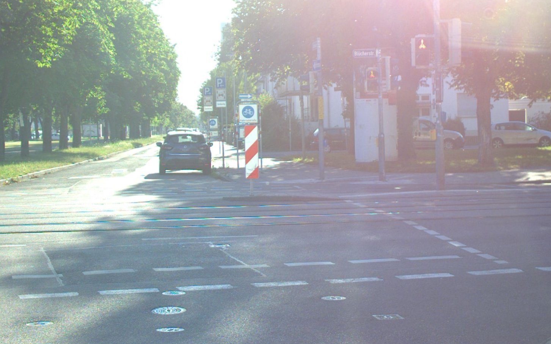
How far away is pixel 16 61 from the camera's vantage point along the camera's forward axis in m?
59.7

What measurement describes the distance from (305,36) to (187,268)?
1295 inches

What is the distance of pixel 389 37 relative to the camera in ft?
131

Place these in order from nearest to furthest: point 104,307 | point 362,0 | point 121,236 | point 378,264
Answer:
point 104,307, point 378,264, point 121,236, point 362,0

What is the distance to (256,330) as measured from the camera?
9.80 m

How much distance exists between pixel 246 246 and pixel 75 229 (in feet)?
11.6

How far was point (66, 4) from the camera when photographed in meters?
53.4

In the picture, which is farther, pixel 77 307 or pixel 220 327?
pixel 77 307

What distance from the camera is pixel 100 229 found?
712 inches

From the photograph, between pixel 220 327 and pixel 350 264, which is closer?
pixel 220 327

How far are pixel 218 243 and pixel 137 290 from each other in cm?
391

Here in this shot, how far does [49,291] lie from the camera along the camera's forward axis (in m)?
11.9

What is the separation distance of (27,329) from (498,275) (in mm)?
4768

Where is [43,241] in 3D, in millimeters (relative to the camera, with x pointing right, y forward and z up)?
(-2939, 16439, -874)

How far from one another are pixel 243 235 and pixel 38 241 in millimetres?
2599

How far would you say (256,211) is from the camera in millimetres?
21110

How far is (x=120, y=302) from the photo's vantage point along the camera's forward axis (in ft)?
36.3

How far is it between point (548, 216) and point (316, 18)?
26.5m

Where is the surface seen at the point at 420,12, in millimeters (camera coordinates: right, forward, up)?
(4162, 37308, 4546)

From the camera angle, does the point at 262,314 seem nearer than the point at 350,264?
Yes

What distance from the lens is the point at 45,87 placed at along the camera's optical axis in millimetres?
71732

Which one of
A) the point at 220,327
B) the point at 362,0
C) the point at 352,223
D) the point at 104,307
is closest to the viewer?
the point at 220,327

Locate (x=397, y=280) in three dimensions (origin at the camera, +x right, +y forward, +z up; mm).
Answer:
(1140, 12237, -1013)
